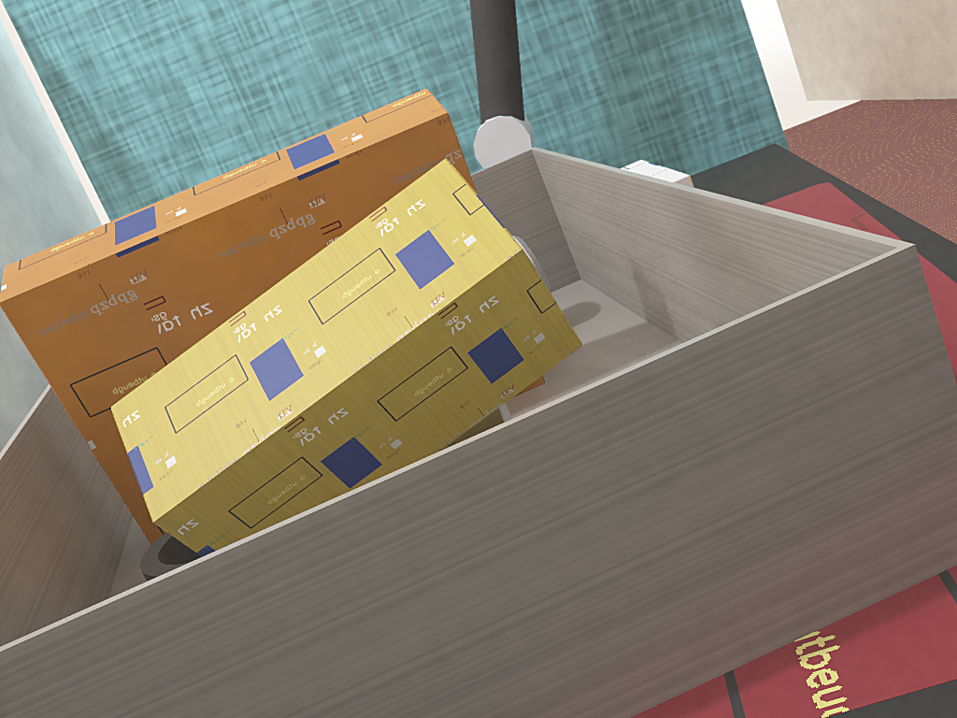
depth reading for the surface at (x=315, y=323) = 50.7 cm.
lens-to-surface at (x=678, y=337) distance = 77.0 cm.
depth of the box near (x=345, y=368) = 48.6 cm.
